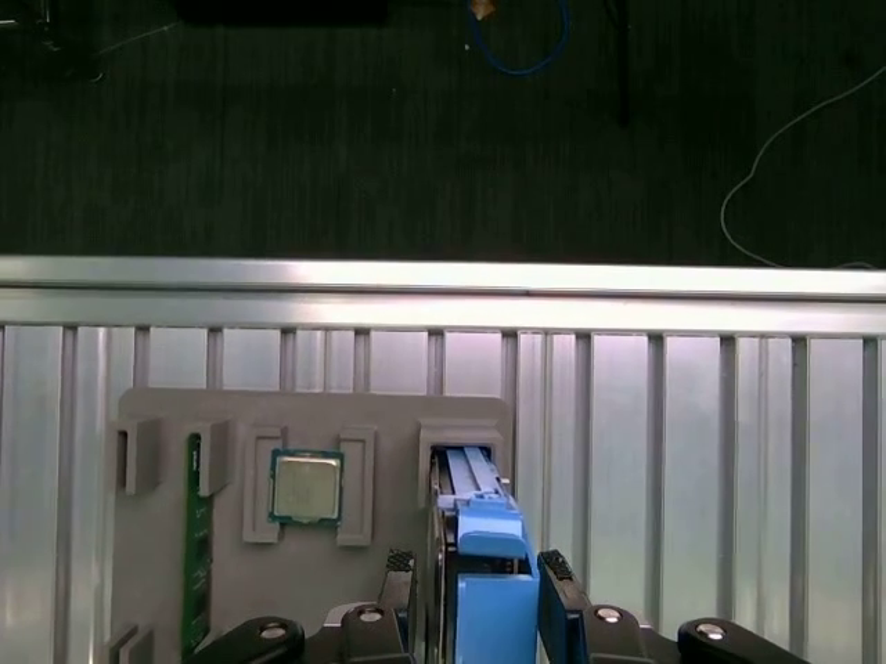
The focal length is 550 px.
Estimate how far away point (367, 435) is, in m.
0.277
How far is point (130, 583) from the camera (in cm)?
28.3
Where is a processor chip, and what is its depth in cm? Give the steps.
Location: (306, 477)
Edge pixels: (304, 521), (307, 451)
Apparent size = √((307 - 304)² + (521 - 451)²) = 70 px
Actual size ≈ 3.5 cm
Depth = focal length · actual size / apparent size = 550 · 3.5 / 70 = 27.5 cm
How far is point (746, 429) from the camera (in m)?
0.295
